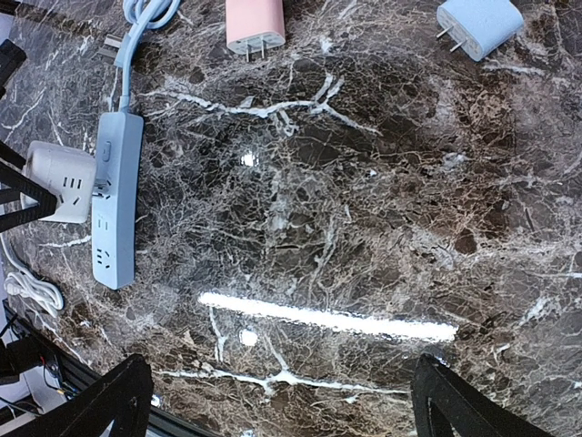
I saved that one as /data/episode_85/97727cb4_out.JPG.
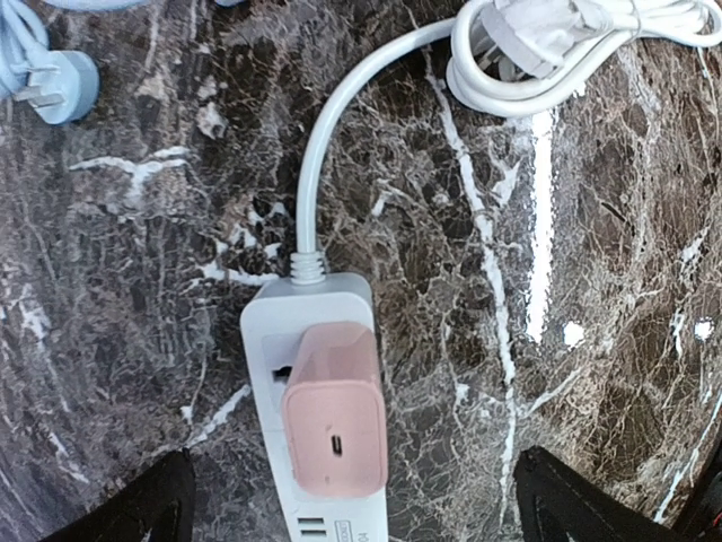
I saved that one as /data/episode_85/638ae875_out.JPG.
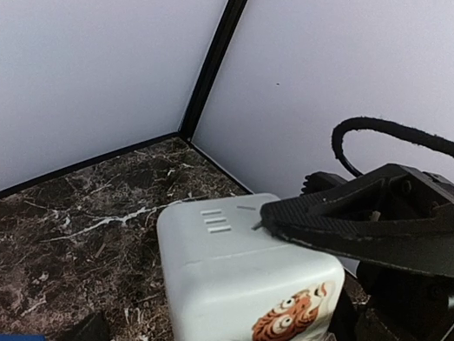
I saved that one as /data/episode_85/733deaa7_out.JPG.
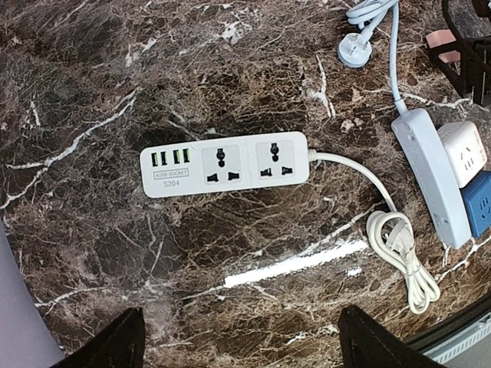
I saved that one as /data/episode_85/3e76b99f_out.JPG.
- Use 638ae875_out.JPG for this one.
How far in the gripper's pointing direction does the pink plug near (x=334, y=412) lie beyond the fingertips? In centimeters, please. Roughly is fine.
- 1 cm
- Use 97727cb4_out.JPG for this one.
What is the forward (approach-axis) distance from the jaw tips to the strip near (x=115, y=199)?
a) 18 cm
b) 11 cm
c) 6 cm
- a
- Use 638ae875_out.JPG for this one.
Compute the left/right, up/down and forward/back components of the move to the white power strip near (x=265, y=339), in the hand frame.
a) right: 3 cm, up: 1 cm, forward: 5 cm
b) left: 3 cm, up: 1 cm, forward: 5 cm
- b
